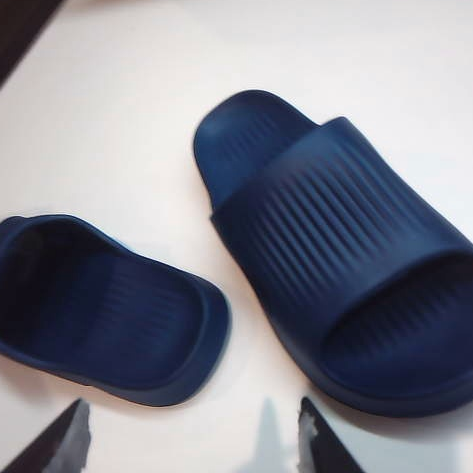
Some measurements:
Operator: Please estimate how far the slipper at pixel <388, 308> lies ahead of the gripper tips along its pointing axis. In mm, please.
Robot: Around 121 mm.
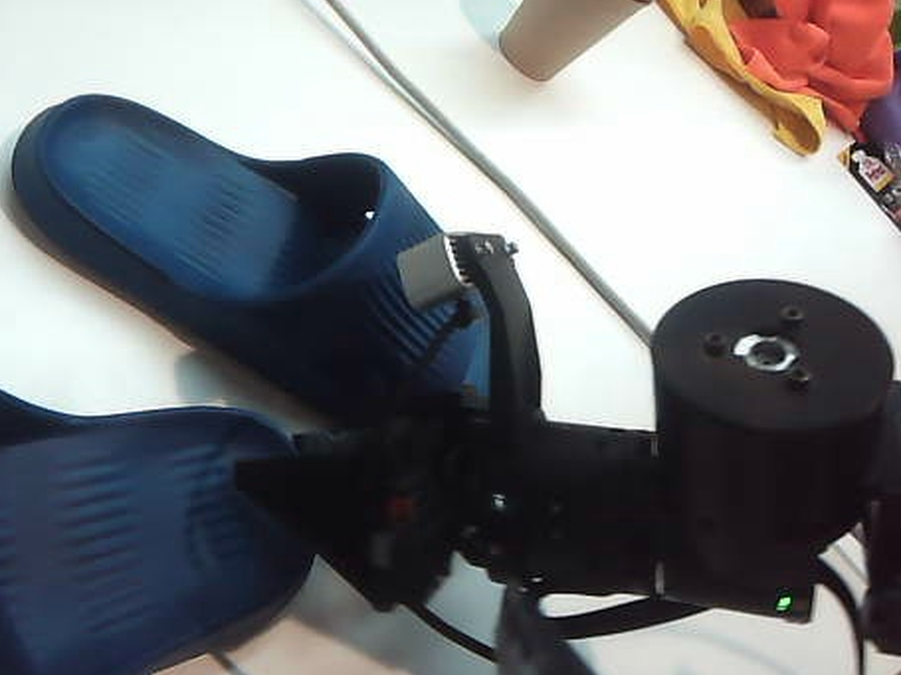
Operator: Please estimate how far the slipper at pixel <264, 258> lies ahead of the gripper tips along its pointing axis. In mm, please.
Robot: Around 314 mm.
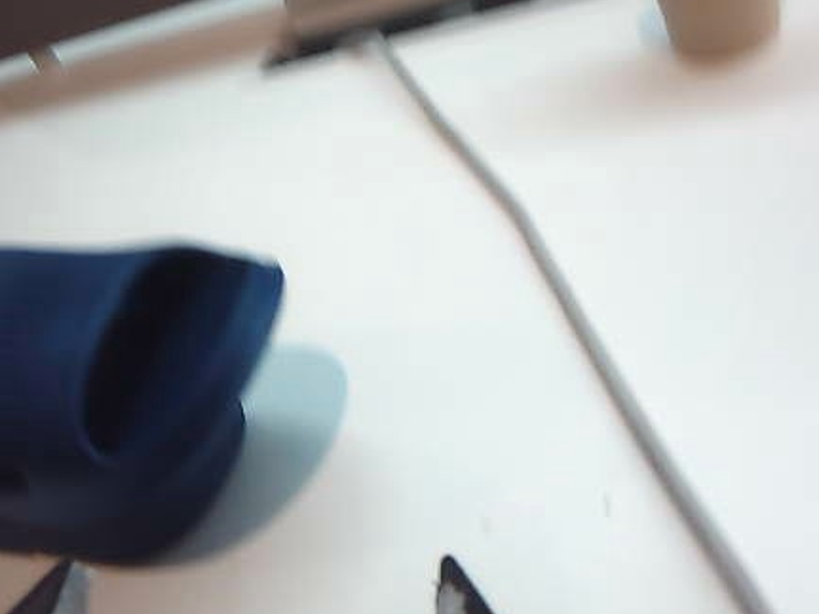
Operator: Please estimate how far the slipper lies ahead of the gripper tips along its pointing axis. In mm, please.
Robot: Around 165 mm.
